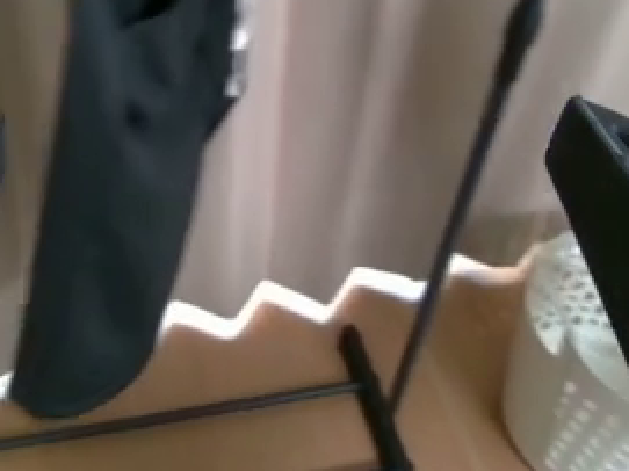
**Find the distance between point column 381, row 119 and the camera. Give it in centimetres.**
122.5 centimetres.

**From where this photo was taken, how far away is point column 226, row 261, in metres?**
1.303 metres.

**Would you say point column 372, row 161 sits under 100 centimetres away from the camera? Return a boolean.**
False

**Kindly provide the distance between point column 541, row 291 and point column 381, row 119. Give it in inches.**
13.8 inches.

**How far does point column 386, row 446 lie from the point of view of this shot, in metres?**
1.313 metres.

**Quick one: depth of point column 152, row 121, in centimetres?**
50.2 centimetres.

